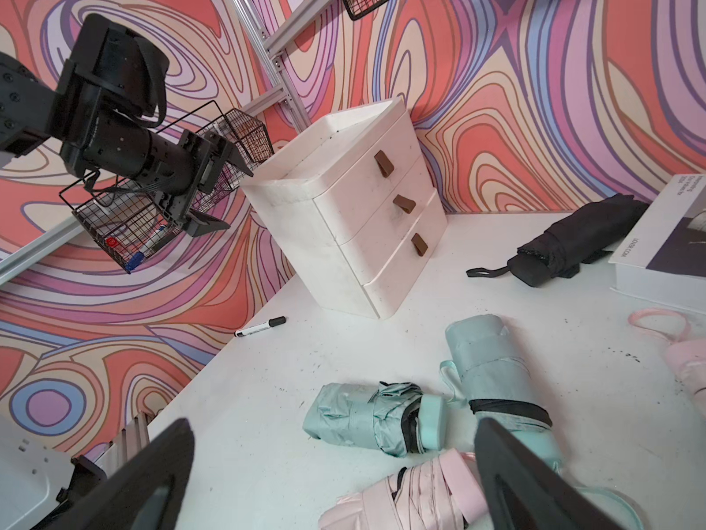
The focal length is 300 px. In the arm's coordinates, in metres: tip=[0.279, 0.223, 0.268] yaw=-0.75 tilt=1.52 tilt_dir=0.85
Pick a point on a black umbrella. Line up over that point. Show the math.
Black umbrella: pixel (573, 241)
Spot straight below the gripper: below the picture
Offset right in the picture ≈ 0.240 m
Offset up in the picture ≈ 0.295 m
Picture right, in the arm's axes = (cos(yaw), sin(yaw)) = (cos(-0.75), sin(-0.75)) = (0.732, -0.682)
Picture up, in the arm's axes = (-sin(yaw), cos(yaw)) = (0.682, 0.732)
Move = offset right × picture right + offset up × picture up = 0.240 × (0.732, -0.682) + 0.295 × (0.682, 0.732) = (0.377, 0.052) m
Target = tip + move = (0.279, 0.223) + (0.377, 0.052) = (0.656, 0.275) m
Distance to move = √(0.377² + 0.052²) = 0.381 m
Lined up before moving (within 0.02 m)? 0.381 ≥ 0.02, so no
